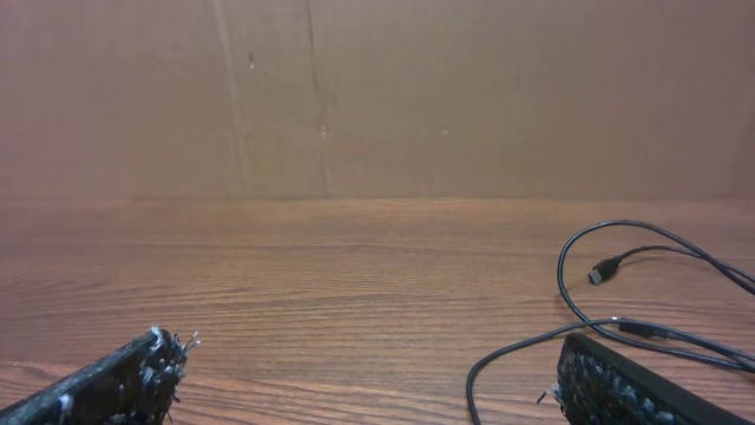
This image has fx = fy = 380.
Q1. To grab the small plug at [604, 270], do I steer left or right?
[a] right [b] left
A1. [a] right

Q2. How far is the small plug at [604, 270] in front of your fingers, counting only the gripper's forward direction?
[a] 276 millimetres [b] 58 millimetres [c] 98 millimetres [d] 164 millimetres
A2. [a] 276 millimetres

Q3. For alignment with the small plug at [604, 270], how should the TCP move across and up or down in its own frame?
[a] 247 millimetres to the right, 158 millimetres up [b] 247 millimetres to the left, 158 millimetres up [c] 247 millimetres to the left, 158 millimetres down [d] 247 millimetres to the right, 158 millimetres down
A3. [d] 247 millimetres to the right, 158 millimetres down

